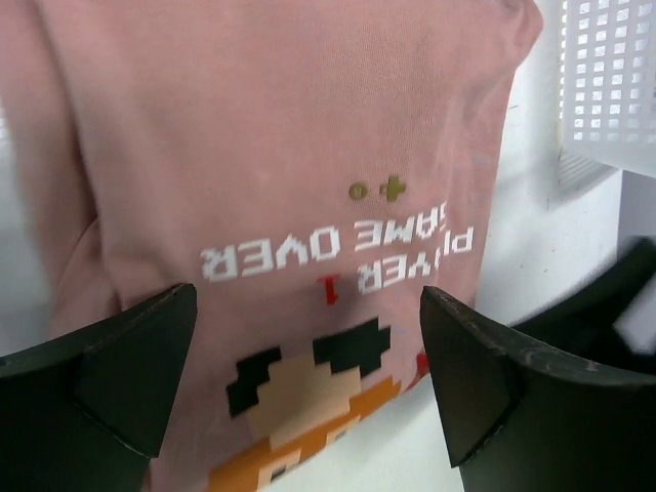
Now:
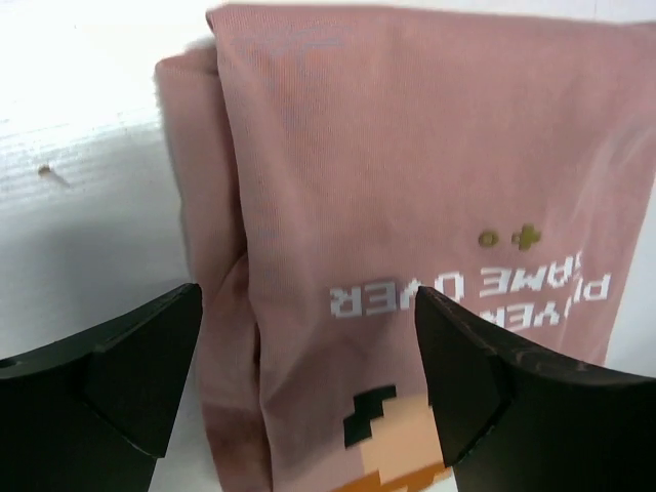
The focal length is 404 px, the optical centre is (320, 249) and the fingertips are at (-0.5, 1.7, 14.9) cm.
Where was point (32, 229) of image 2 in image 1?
out of view
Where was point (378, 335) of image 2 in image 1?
[257, 296]
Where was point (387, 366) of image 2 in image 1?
[269, 328]
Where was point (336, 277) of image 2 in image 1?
[207, 238]
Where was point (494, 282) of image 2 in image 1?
[368, 235]
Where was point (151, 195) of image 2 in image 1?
out of view
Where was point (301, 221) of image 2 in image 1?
[164, 177]
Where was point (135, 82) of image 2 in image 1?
out of view
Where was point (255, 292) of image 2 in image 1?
[114, 260]
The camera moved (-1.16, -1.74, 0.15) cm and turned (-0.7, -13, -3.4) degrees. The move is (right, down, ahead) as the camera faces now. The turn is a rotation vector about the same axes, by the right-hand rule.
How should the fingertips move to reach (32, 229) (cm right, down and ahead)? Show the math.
Same point in image 1: out of view, so can't triangulate
Estimated depth: about 13.1 cm
Right of the camera: about -9.5 cm
Down from the camera: about -0.7 cm
From the fingertips = (right, down, depth) - fingertips = (-9.5, -0.7, 13.1) - (-0.5, 1.7, 14.9) = (-9.0, -2.4, -1.8) cm
Would the fingertips close on that exact spot? no
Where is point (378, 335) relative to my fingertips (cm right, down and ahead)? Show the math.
Same point in image 1: (257, 296)
Lens distortion: small
Corrected for the turn = (257, 296) rotated by (0.7, 13, 3.4) degrees = (347, 289)
Shift in y = 289 - 335 = -46 px
Pixels from centre = 289 - 249 = 40 px
Depth = (focal length * move down - pixels from centre * move ahead) / shift = (404 * (-1.74) - 40 * 0.15) / (-46) = (-702.96 - 6) / (-46) = -708.96 / (-46) = 15.4 cm
Right of the camera = (x - centre x) * depth / focal length = (378 - 320) * 15.4 / 404 = 2.2 cm
Down from the camera = (y - centre y) * depth / focal length = (335 - 249) * 15.4 / 404 = 3.3 cm
From the fingertips = (right, down, depth) - fingertips = (2.2, 3.3, 15.4) - (-0.5, 1.7, 14.9) = (2.7, 1.6, 0.5) cm
Would the fingertips close on that exact spot? maybe
